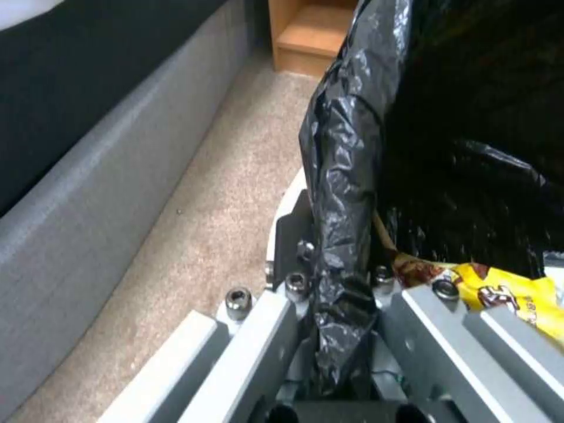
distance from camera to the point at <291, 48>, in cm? ~74.3 cm
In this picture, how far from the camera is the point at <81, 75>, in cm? ~39.0 cm
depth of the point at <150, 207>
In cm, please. ~53.0 cm
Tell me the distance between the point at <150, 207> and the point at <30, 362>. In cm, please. ~23.8 cm
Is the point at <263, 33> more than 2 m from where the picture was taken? no
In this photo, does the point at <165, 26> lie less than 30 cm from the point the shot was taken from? no
